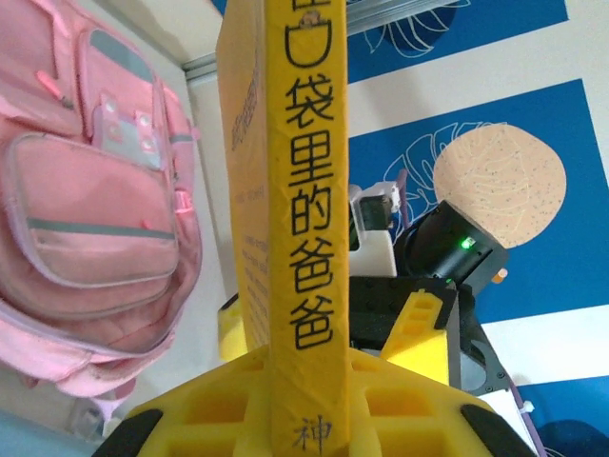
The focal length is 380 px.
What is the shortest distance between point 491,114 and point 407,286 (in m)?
0.615

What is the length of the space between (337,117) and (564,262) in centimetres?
79.4

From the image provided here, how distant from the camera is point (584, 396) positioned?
2.220 ft

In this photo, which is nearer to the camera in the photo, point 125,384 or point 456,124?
point 125,384

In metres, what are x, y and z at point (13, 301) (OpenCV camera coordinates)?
(-0.230, 0.058, 0.293)

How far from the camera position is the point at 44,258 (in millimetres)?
306

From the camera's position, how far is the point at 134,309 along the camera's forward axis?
416 mm

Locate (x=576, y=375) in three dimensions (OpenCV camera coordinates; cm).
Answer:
(49.8, 27.1, 68.0)

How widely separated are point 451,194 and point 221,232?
472 millimetres

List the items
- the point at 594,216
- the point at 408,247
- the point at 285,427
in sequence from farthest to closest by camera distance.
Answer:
the point at 594,216 → the point at 408,247 → the point at 285,427

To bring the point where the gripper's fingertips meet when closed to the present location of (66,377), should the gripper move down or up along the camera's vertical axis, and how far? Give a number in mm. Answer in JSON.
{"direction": "down", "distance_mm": 97}

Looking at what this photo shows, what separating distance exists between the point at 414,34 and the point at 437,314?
0.716 metres

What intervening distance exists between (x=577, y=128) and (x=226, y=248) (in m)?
0.712

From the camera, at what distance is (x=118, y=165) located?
0.433 meters

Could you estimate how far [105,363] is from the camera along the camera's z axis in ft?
1.139

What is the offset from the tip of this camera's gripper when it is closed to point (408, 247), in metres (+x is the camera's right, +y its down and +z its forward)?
(0.086, -0.019, 0.221)

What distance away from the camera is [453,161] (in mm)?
725

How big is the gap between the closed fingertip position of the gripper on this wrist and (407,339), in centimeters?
9.6

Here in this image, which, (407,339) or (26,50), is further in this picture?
(26,50)

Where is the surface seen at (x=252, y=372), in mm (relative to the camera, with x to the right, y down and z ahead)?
(-11, 30, 77)

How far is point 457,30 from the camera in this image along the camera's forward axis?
723 millimetres

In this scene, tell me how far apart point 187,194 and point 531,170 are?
619 mm

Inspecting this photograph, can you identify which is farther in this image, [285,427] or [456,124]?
[456,124]

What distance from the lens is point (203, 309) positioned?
65.5cm

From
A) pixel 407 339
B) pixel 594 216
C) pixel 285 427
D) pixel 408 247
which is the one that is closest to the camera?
pixel 285 427

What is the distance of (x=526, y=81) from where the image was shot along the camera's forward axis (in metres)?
0.695

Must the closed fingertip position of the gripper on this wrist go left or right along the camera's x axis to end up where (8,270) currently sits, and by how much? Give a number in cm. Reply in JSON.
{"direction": "left", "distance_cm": 23.5}
